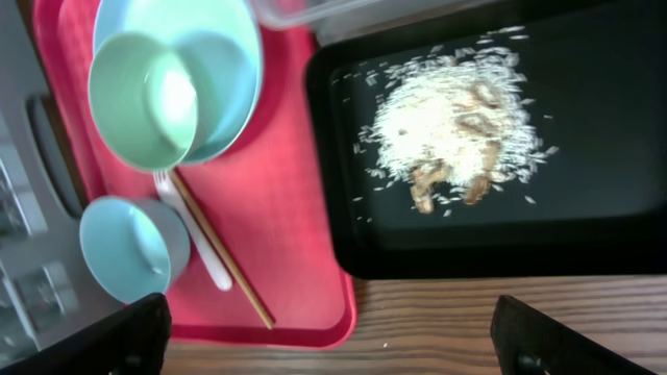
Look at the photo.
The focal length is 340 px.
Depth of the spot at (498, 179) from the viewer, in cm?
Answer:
26.5 centimetres.
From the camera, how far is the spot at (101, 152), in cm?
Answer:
38.3 centimetres.
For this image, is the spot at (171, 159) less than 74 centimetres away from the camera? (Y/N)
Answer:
Y.
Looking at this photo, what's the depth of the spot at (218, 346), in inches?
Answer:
15.9 inches.
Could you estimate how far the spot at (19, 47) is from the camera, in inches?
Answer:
14.5 inches.
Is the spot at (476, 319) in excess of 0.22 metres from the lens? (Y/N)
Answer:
Y.
